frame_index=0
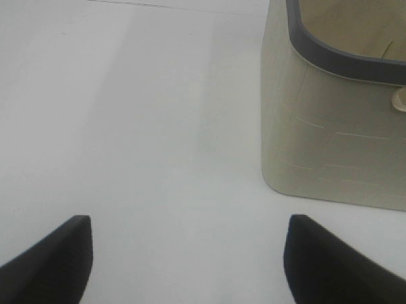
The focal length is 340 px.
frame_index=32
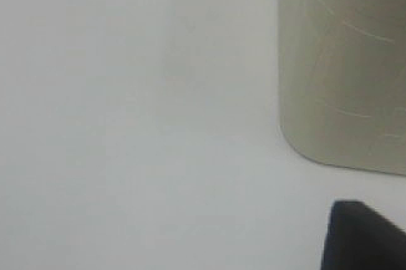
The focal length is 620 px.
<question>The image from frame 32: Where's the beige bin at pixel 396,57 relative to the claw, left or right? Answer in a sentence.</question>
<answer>For the beige bin at pixel 396,57, it's right.</answer>
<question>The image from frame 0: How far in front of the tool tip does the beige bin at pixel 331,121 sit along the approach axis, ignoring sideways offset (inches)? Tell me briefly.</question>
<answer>7.7in ahead.</answer>
